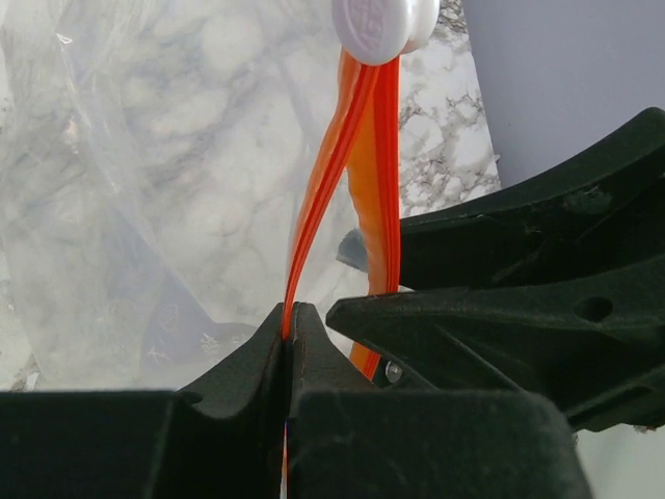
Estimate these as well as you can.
more remote of pixel [635, 352] and pixel [249, 211]: pixel [249, 211]
pixel [653, 294] depth (from camera) (centimeters): 11.9
pixel [506, 166] depth value (centimeters): 73.4
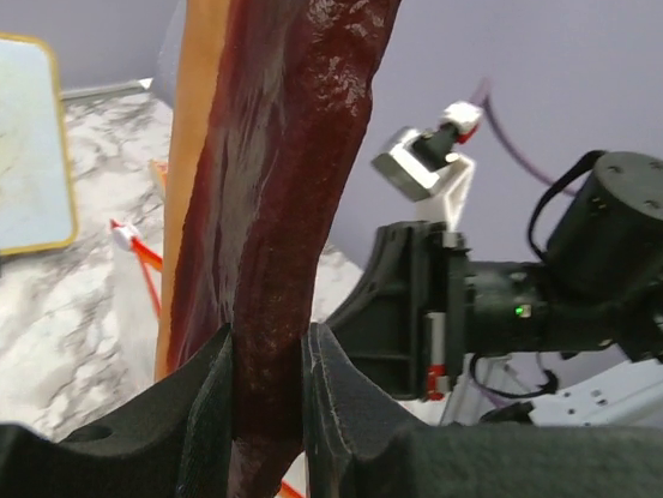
more remote of pixel [421, 94] and pixel [20, 106]: pixel [421, 94]
pixel [12, 58] depth (from camera) (centimeters): 48.7
pixel [71, 59] depth value (centimeters): 75.0
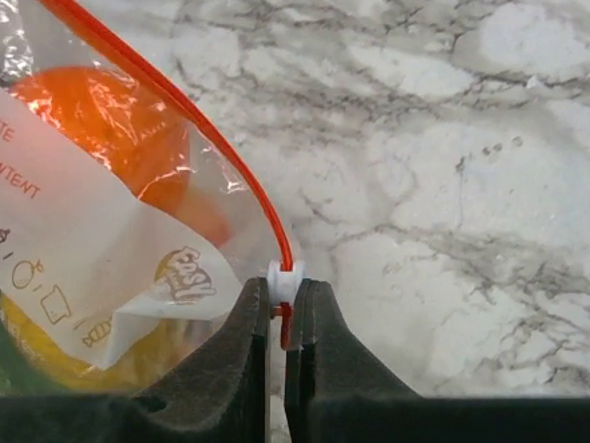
more remote of pixel [183, 295] and pixel [320, 277]: pixel [320, 277]
pixel [241, 391] depth (from camera) (centimeters): 8.2
pixel [565, 130] depth value (centimeters): 33.5
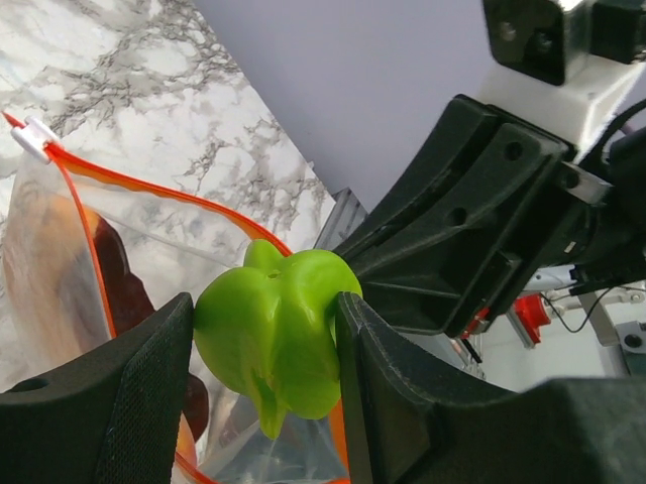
more remote of pixel [318, 198] and pixel [113, 151]: pixel [318, 198]
pixel [502, 93] depth (from camera) (centimeters): 20.3
pixel [616, 333] depth value (centimeters): 80.5
